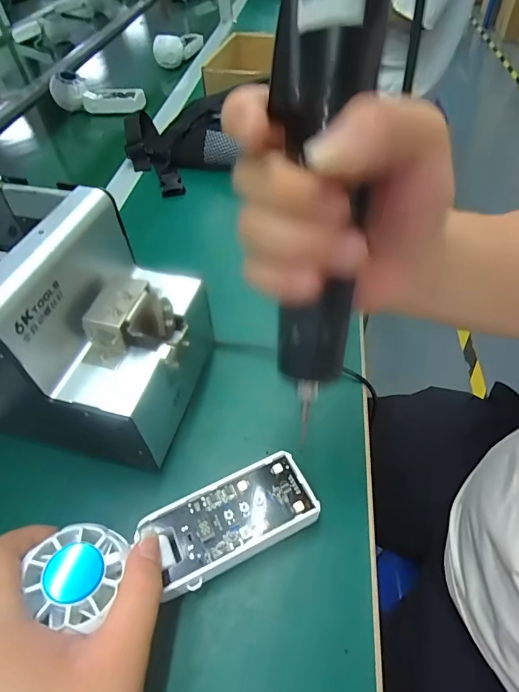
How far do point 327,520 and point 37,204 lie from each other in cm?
30.1

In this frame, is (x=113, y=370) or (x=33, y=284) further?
(x=113, y=370)

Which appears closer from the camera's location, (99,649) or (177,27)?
(99,649)

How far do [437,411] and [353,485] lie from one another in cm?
30.7

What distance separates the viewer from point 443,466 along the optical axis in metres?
0.503

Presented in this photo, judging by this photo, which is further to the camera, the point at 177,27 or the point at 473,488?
the point at 177,27

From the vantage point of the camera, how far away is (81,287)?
271mm

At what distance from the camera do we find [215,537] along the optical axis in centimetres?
24.0

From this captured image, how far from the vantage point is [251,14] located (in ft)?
3.485

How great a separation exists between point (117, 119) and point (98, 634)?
79.5 centimetres

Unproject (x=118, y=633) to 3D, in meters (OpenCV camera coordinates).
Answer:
(-0.065, 0.132, 0.186)

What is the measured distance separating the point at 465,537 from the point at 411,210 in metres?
0.333

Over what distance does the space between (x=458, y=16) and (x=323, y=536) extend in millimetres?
1290

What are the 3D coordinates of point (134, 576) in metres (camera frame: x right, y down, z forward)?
(-0.064, 0.117, 0.205)

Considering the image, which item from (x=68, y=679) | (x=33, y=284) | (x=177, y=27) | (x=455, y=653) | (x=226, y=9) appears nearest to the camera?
(x=68, y=679)

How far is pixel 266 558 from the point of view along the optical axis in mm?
257

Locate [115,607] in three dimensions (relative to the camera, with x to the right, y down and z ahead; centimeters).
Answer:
(-7.0, 12.7, 19.6)

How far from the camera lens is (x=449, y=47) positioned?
1.070 metres

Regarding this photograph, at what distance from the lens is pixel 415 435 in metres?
0.536

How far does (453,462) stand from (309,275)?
1.441 feet

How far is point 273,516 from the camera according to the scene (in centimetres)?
24.5

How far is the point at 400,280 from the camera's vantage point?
0.198m

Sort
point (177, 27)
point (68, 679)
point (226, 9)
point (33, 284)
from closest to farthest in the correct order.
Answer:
point (68, 679), point (33, 284), point (226, 9), point (177, 27)
